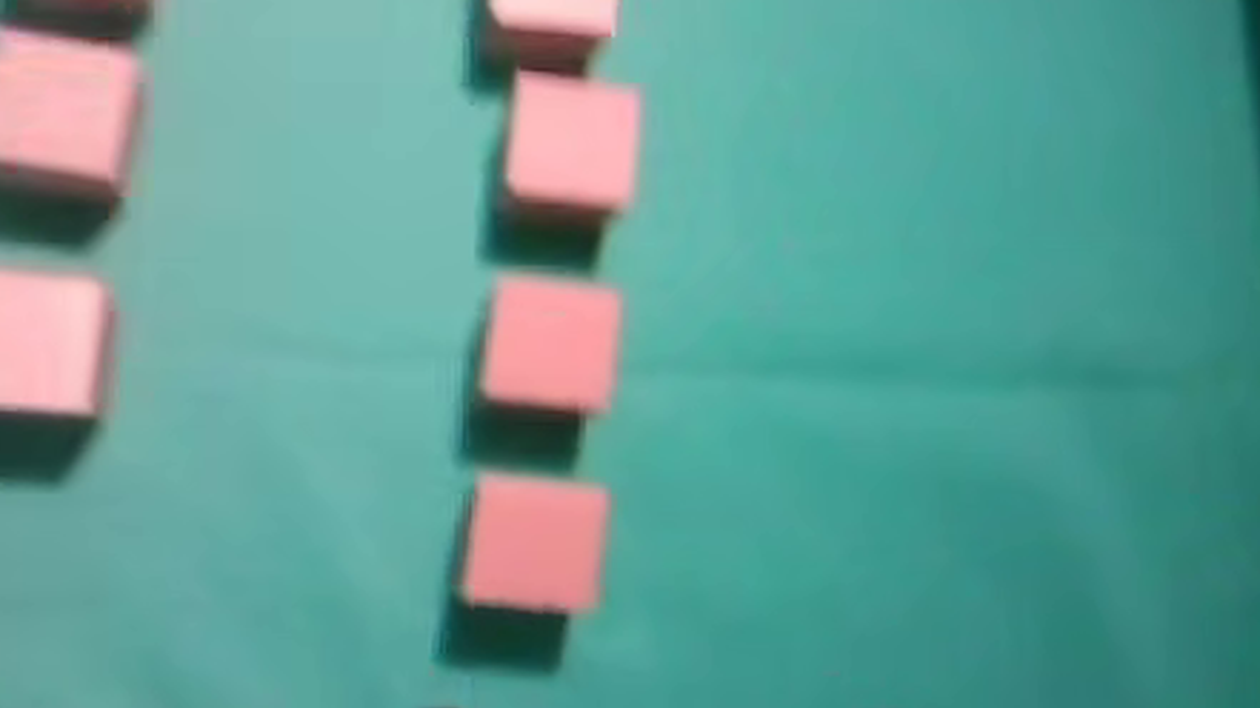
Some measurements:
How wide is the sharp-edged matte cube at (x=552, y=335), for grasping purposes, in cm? 3.2 cm
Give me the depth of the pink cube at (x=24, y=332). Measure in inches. 12.2 in
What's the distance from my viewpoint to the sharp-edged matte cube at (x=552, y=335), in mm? 338 mm
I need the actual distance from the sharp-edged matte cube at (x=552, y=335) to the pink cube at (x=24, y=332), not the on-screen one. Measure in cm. 11.7 cm
